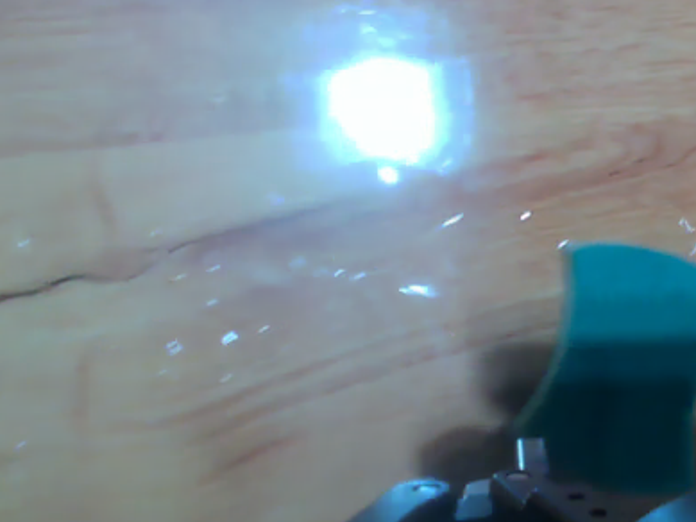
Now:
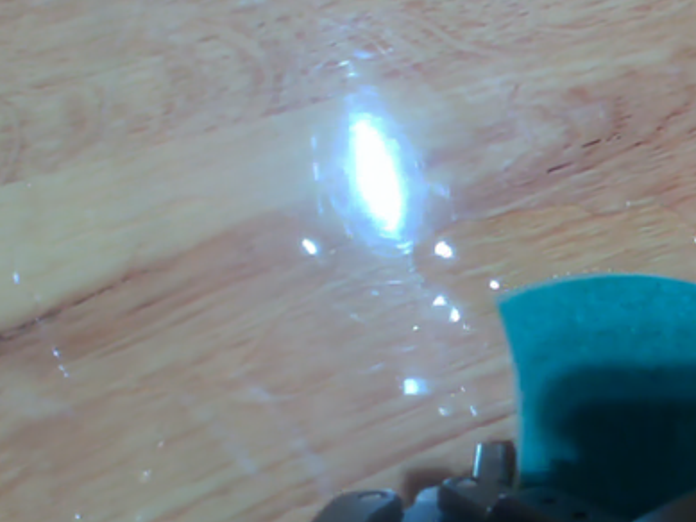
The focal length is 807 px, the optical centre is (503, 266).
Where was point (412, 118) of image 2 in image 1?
[529, 128]
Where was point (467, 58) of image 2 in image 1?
[570, 94]
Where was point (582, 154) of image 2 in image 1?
[632, 166]
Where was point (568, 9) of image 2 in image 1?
[638, 72]
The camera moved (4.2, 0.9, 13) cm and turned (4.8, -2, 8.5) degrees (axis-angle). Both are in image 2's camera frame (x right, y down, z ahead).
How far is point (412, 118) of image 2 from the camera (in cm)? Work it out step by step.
Same point in image 1: (529, 128)
Lens distortion: small
Corrected for the turn = (529, 128) rotated by (-4.8, 2, -8.5) degrees = (541, 192)
Disparity in x = 541 - 412 = 129 px
Pixels from centre = 541 - 503 = 38 px
Depth = (focal length × move right - pixels from centre × move ahead) / disparity = (807 × 4.2 - 38 × 13) / 129 = (3389.4 - 494) / 129 = 2895.4 / 129 = 22.4 cm
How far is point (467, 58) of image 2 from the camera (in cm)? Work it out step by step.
Same point in image 1: (570, 94)
Lens distortion: small
Corrected for the turn = (570, 94) rotated by (-4.8, 2, -8.5) degrees = (576, 153)
Disparity in x = 576 - 467 = 109 px
Pixels from centre = 576 - 503 = 73 px
Depth = (focal length × move right - pixels from centre × move ahead) / disparity = (807 × 4.2 - 73 × 13) / 109 = (3389.4 - 949) / 109 = 2440.4 / 109 = 22.4 cm
